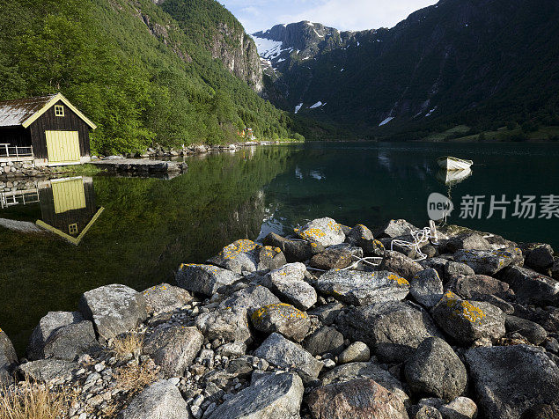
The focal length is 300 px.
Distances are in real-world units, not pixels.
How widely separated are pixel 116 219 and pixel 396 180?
2860cm

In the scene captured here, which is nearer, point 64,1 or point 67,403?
point 67,403

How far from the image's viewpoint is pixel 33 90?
3878 centimetres

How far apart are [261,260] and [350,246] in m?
3.20

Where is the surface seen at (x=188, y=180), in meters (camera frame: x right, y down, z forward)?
(-9.67, -3.15, 31.70)

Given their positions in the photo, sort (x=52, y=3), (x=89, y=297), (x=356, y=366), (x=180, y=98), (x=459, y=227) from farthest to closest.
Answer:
(x=180, y=98) > (x=52, y=3) > (x=459, y=227) > (x=89, y=297) > (x=356, y=366)

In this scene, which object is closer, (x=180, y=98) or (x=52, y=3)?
(x=52, y=3)

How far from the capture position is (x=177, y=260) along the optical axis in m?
11.2

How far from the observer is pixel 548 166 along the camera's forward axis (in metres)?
41.9

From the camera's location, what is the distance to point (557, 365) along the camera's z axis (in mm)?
4794

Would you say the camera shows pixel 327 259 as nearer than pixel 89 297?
No

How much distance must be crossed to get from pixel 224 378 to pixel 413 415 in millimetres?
2754

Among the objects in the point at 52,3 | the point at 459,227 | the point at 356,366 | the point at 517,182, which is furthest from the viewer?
the point at 52,3

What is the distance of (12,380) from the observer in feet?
15.7

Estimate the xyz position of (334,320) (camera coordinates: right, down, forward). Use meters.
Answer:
(1.16, 2.36, 6.50)

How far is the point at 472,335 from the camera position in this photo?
5.43m

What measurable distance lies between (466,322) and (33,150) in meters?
41.4

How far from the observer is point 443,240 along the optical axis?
11.2m

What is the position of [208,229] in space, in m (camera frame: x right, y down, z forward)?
(-3.64, 0.99, 15.17)

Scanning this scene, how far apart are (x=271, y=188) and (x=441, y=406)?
25016 millimetres

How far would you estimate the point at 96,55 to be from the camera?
4442cm

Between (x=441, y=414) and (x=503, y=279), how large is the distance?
597cm

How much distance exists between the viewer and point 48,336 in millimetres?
5761
